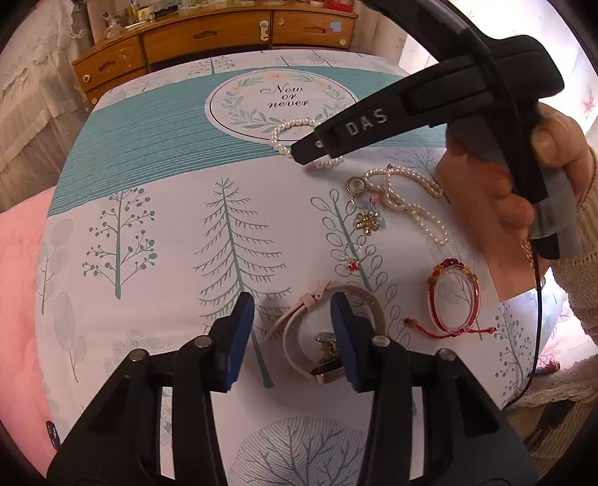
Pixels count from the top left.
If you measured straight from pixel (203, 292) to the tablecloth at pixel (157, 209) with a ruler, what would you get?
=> 8.4 cm.
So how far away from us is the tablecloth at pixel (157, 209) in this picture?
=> 16.8 cm.
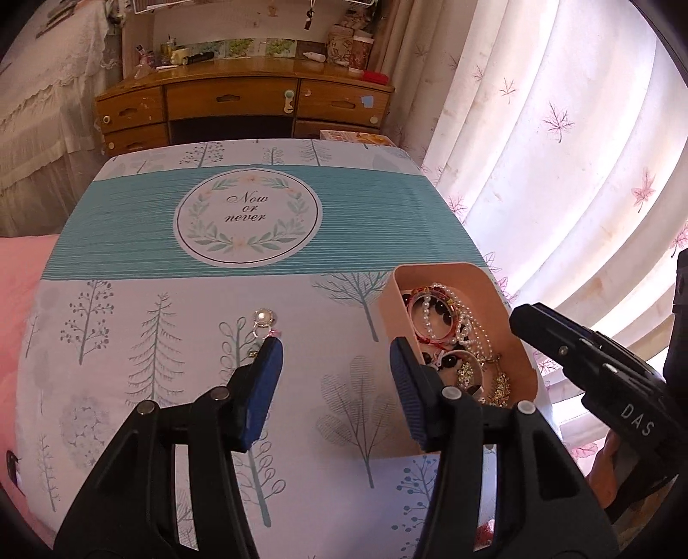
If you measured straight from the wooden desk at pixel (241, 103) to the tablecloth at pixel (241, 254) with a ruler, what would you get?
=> 77.1 cm.
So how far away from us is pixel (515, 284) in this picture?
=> 46.5 cm.
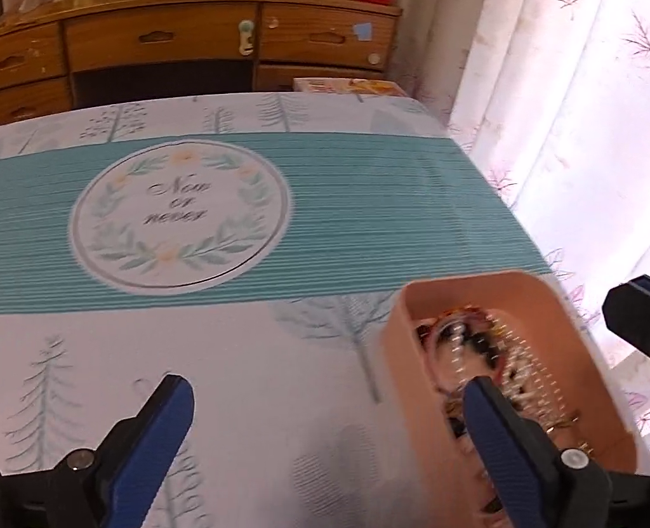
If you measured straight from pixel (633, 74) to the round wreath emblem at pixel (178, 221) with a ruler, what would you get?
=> 49.4 cm.
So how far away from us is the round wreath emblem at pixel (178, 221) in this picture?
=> 30.7 cm.
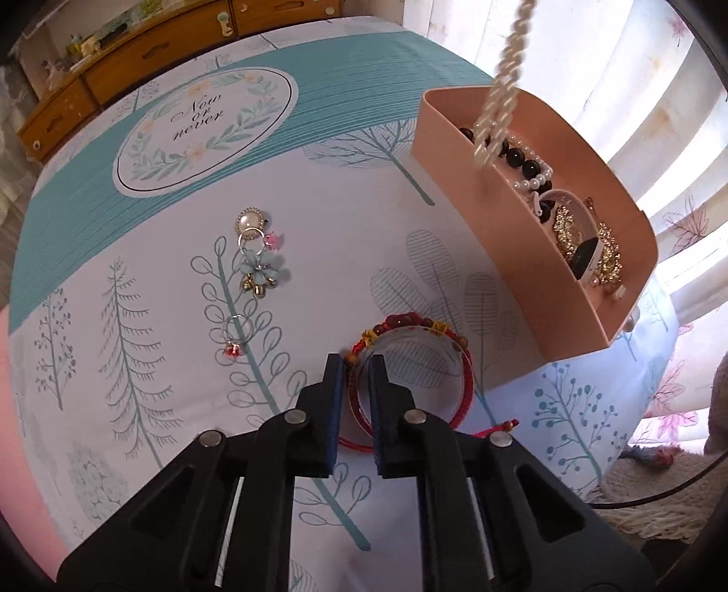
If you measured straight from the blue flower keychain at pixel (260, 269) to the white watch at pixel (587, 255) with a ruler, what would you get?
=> 19.1 cm.
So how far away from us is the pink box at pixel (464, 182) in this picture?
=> 14.3 cm.
